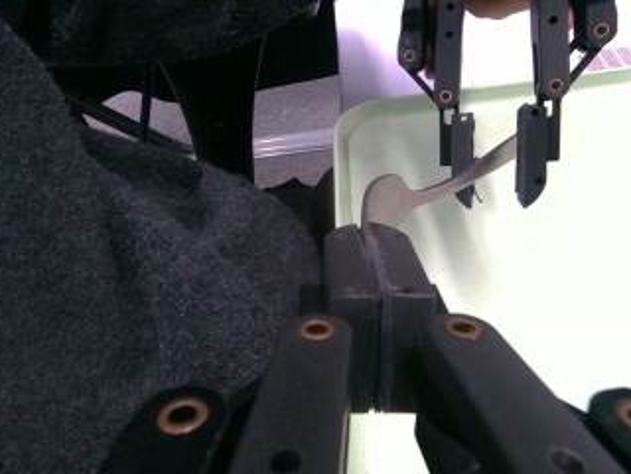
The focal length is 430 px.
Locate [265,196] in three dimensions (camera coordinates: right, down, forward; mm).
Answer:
(-38, -31, 327)

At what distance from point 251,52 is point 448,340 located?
0.391 m

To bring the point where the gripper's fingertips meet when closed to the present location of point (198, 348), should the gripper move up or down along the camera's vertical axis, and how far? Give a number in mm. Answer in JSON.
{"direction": "down", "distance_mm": 43}

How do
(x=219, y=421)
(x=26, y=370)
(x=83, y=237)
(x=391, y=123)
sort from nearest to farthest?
(x=219, y=421) < (x=26, y=370) < (x=83, y=237) < (x=391, y=123)

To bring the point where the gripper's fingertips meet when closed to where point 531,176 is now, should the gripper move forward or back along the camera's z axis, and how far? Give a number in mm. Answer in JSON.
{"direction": "forward", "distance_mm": 65}

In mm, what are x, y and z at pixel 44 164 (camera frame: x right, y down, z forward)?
(-128, -34, 204)

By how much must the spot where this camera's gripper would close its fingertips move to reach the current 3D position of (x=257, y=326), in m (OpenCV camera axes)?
(-0.040, 0.036, 0.098)

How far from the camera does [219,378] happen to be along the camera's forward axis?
0.623 feet

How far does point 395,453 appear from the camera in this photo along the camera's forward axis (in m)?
0.178

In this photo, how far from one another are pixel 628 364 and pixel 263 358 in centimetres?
16.2

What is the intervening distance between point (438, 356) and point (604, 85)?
0.323 m

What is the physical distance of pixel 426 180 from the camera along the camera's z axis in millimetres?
275

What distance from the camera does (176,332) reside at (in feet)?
0.665

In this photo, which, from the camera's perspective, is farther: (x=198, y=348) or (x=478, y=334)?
(x=198, y=348)

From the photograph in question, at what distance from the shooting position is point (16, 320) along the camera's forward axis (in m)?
0.180

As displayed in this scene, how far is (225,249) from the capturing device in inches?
10.71

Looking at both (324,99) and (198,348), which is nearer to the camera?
(198,348)

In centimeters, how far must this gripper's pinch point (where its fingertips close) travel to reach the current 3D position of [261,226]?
19.0

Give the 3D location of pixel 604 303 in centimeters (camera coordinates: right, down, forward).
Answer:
(13.9, 3.2, 20.2)

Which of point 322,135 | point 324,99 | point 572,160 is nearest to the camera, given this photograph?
point 572,160

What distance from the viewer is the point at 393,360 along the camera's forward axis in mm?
83

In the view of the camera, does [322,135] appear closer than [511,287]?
No

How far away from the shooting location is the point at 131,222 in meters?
0.229

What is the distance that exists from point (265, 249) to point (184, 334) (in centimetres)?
9.3

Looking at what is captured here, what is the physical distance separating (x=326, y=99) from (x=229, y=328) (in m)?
1.545

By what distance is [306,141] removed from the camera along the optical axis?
152.9 centimetres

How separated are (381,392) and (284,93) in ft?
5.704
